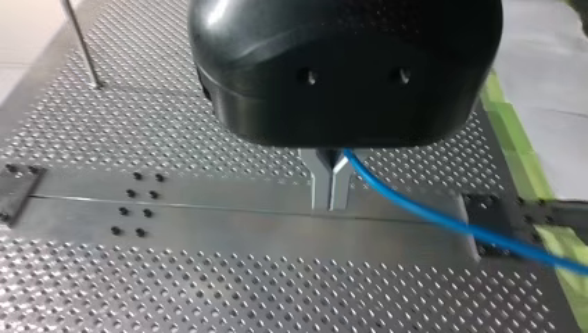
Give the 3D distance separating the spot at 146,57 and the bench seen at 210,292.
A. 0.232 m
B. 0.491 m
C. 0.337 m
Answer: B
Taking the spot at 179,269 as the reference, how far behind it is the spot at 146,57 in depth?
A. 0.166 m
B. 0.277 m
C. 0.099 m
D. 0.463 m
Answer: B
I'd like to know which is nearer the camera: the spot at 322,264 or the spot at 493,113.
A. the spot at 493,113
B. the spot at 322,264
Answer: B
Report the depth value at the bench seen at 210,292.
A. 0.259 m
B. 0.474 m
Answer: B
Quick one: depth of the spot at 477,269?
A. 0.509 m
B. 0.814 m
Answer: A
